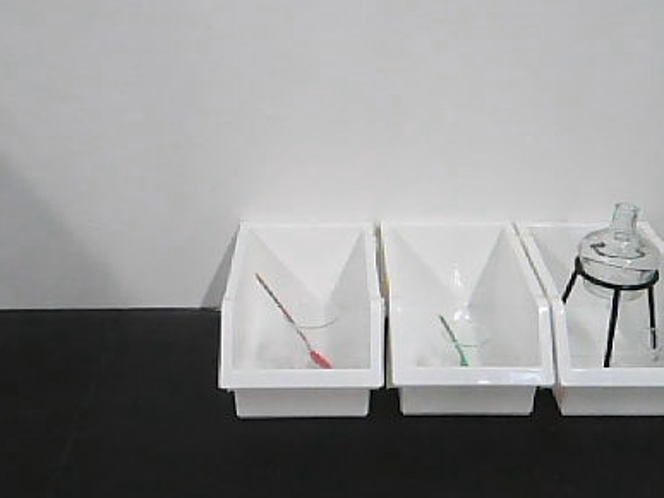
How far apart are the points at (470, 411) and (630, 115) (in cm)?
37.7
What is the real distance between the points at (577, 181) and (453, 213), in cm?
14.5
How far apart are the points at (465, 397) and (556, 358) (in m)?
0.095
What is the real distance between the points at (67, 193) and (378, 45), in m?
0.388
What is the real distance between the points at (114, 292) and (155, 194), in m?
0.141
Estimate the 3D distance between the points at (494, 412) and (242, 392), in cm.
24.8
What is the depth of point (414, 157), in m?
0.950
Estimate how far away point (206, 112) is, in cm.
92.2
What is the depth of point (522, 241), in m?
0.940
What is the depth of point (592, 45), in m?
0.905
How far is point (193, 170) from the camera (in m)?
0.950
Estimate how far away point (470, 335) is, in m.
0.944
